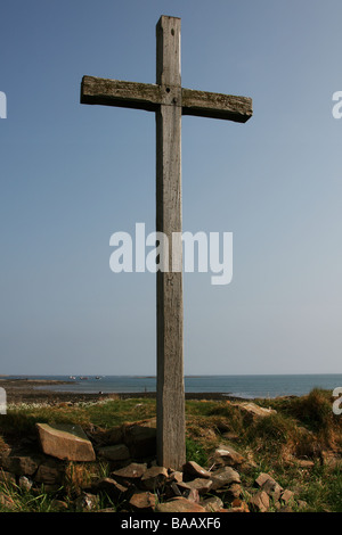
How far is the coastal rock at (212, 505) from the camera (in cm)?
493.6
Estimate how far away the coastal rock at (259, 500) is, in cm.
507.4
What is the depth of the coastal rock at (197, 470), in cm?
568.8
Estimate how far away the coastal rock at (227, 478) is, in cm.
553.1
